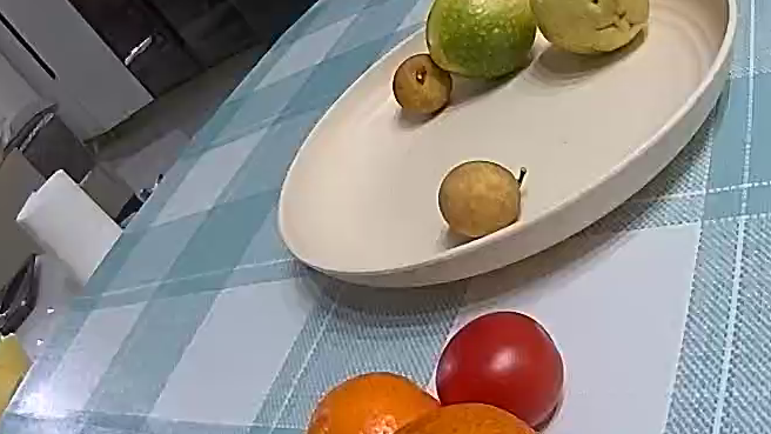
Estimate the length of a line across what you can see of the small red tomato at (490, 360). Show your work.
True size ~ 3.0 cm
Edge pixels: (444, 348), (562, 379)
Size in pixels = sqrt((562 - 444)**2 + (379 - 348)**2) = 122 px
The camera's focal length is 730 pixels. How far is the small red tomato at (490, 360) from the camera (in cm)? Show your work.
Distance = focal length * true size / size in pixels = 730 * 3.0 / 122 = 18.0 cm
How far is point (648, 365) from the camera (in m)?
0.179
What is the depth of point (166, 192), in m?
0.492
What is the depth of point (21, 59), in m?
2.792
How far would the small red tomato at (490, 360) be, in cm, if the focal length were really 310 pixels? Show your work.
Distance = focal length * true size / size in pixels = 310 * 3.0 / 122 = 7.6 cm
